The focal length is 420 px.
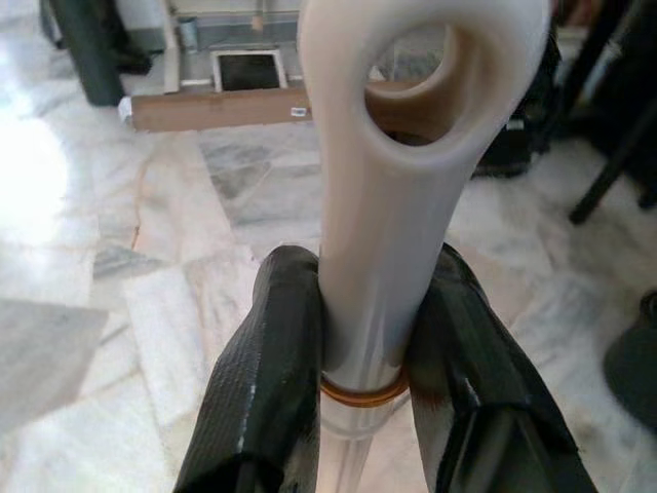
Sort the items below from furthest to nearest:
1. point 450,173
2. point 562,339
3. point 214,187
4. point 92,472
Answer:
point 214,187 → point 562,339 → point 92,472 → point 450,173

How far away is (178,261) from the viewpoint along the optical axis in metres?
1.032

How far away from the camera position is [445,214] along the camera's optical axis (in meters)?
0.064

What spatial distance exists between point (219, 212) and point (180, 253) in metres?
0.166

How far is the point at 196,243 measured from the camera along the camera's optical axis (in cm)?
107.1

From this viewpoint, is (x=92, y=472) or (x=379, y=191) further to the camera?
(x=92, y=472)

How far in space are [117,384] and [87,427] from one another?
8.7 cm

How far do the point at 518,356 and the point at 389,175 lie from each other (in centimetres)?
3.4

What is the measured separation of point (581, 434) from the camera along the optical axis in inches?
32.79

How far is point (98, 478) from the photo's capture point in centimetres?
72.1

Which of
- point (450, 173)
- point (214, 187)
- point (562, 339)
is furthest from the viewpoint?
point (214, 187)

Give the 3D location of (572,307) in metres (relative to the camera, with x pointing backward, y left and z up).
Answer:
(-1.014, -0.582, -0.152)

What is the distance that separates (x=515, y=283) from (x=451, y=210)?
1087mm

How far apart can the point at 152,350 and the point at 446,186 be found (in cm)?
93.5

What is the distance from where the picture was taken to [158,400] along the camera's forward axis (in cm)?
81.3

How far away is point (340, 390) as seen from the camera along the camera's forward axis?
0.091 m

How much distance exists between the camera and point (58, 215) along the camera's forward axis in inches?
43.48

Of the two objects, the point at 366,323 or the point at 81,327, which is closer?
the point at 366,323

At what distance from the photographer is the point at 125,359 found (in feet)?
2.826

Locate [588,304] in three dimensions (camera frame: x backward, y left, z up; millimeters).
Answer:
(-1022, -628, -146)

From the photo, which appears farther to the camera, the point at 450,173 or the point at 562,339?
the point at 562,339

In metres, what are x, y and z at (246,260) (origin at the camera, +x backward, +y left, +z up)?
(-1.049, 0.213, -0.039)

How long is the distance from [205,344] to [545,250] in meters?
0.906
